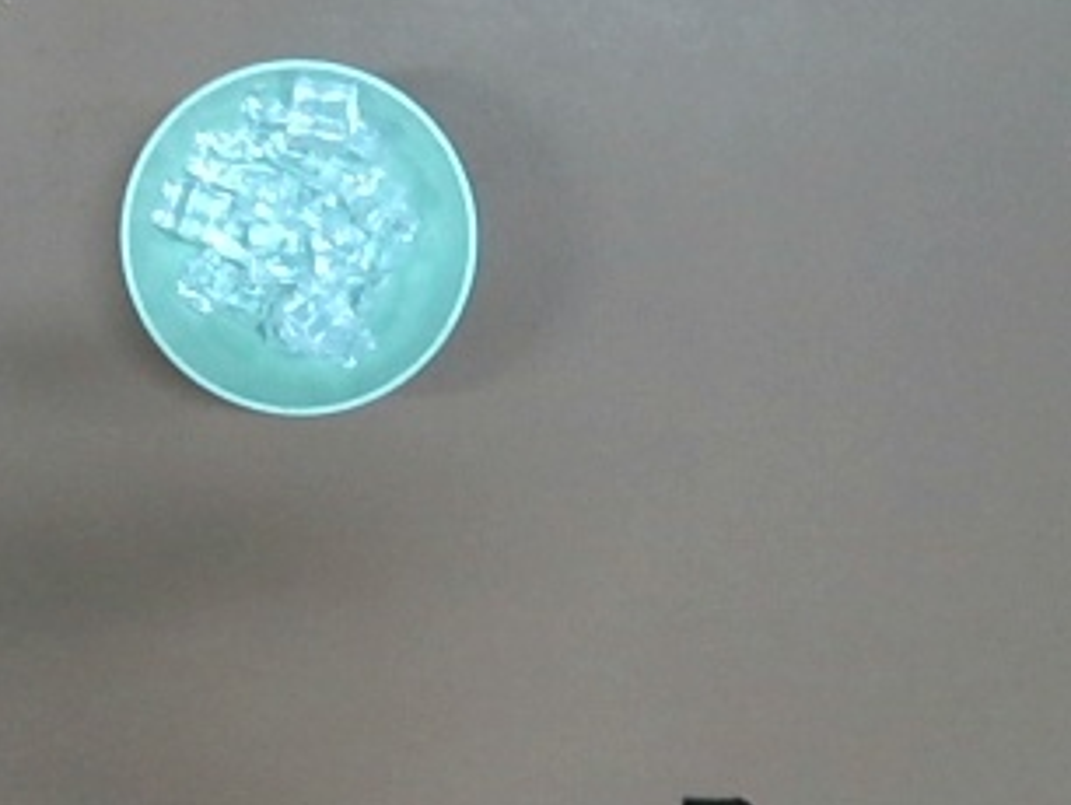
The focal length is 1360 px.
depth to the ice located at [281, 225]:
0.54 metres
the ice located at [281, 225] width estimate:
0.09 metres
